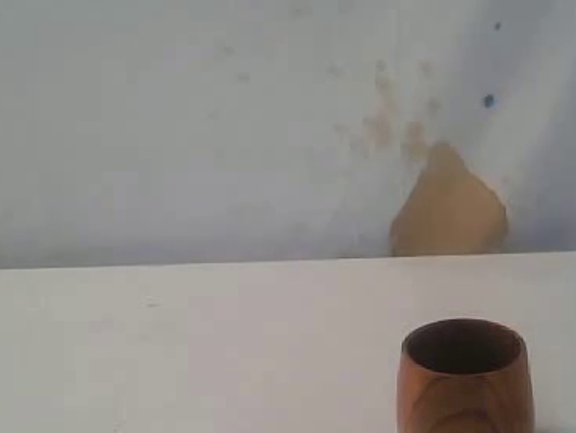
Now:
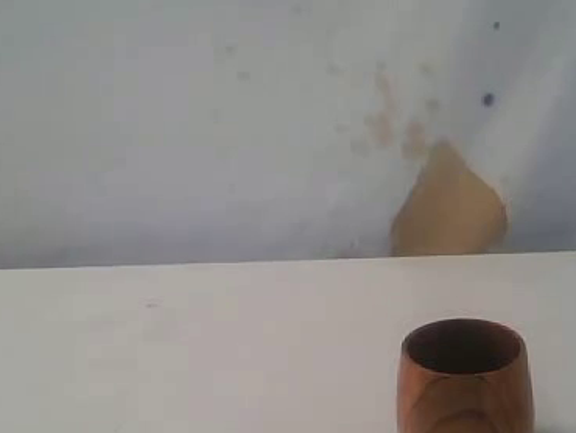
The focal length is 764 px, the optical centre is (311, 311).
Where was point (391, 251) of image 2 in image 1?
[391, 251]
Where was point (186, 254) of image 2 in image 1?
[186, 254]
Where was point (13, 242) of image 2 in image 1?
[13, 242]
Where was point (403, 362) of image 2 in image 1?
[404, 361]
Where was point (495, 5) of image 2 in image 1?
[496, 6]
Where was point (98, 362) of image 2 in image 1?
[98, 361]
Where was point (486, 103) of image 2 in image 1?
[486, 104]
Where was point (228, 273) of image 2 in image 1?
[228, 273]
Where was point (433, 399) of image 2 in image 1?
[433, 399]
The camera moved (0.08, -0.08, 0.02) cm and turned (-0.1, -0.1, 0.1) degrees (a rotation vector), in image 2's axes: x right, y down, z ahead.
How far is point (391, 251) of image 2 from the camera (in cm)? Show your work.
Match in image 1: (391, 251)
Lens distortion: small
Corrected for the turn = (391, 251) rotated by (0.1, 0.1, -0.1) degrees = (392, 250)
Disparity in x = 392 - 391 = 1 px, too small to triangulate
Depth by eye ~ 78.5 cm
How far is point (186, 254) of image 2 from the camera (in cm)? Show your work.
Match in image 1: (186, 254)
Lens distortion: small
Corrected for the turn = (186, 254) rotated by (0.1, 0.1, -0.1) degrees = (187, 253)
Disparity in x = 187 - 186 = 1 px, too small to triangulate
Depth by eye ~ 81.9 cm
